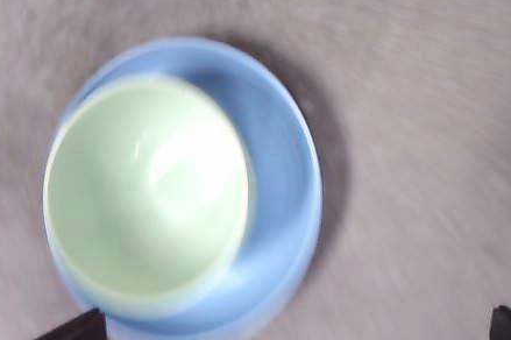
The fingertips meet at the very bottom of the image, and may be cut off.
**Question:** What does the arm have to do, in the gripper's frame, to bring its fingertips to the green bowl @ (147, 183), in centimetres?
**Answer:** Left by 10.0 centimetres, down by 4.4 centimetres and forward by 22.5 centimetres.

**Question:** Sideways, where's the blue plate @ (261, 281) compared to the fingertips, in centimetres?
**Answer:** Left by 2.3 centimetres.

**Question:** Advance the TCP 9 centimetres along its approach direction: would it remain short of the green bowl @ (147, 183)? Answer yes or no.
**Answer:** Yes.

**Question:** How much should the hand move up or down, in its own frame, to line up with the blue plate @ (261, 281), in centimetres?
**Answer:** Down by 9.4 centimetres.

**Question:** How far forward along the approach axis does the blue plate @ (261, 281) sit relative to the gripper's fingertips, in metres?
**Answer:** 0.182 metres.

